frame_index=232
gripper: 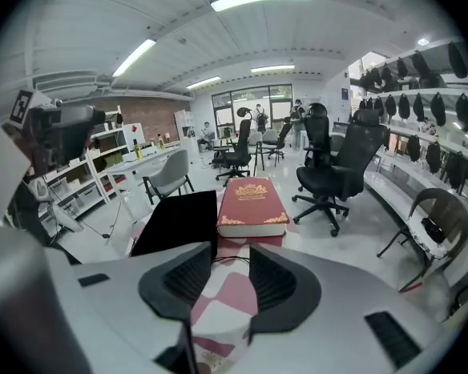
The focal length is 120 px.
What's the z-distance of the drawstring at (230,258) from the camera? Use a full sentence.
The distance from the camera to the drawstring at (230,258) is 24 centimetres.

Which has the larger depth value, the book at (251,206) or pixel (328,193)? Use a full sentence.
Between pixel (328,193) and the book at (251,206), the one that lies farther from the camera is pixel (328,193).

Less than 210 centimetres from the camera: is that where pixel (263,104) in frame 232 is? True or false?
false

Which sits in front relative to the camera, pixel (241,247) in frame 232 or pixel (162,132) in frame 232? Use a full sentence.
Between pixel (241,247) in frame 232 and pixel (162,132) in frame 232, the one closer to the camera is pixel (241,247) in frame 232.

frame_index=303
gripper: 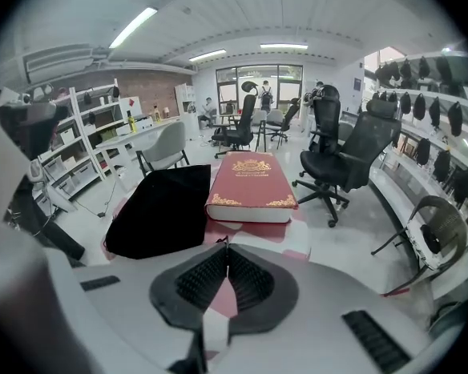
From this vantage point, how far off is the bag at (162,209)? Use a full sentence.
From the lens, the bag at (162,209) is about 26 centimetres away.

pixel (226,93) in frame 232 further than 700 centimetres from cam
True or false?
false

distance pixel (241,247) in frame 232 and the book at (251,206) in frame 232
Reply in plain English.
Straight-line distance, pixel (241,247) in frame 232 to the book at (251,206) in frame 232: 11 centimetres.

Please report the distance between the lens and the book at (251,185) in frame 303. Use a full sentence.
The book at (251,185) in frame 303 sits 26 centimetres from the camera.

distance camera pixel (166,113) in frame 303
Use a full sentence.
The estimated depth of pixel (166,113) in frame 303 from the camera is 353 centimetres.

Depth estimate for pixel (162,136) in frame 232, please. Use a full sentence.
From where the picture was taken, pixel (162,136) in frame 232 is about 383 centimetres away.

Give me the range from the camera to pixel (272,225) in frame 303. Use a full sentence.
The distance from the camera to pixel (272,225) in frame 303 is 23 centimetres.

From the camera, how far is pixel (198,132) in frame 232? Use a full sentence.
The photo places pixel (198,132) in frame 232 at a depth of 502 centimetres.

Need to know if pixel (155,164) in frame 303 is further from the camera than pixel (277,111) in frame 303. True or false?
false

